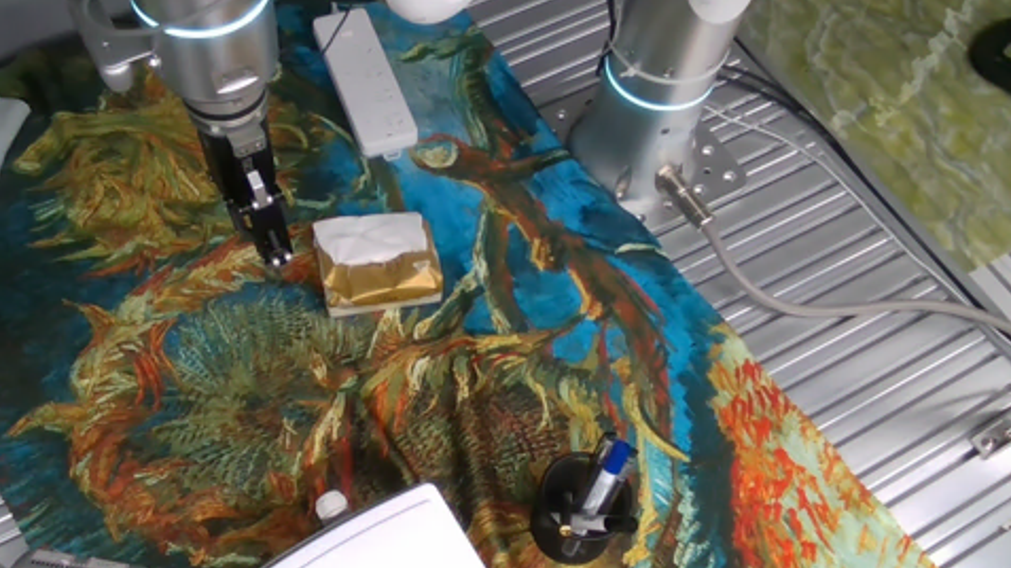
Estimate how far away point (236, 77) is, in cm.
72.5
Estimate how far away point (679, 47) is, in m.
1.00
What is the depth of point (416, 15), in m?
0.65
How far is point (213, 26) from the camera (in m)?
0.67
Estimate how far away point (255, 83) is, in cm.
74.3
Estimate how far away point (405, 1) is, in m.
0.63
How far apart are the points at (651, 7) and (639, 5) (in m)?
0.02
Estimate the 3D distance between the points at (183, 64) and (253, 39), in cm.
5.4
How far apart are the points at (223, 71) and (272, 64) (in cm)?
5.0
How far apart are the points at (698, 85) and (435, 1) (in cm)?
51.2
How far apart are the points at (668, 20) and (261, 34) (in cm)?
46.2
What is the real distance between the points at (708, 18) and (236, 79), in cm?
50.0
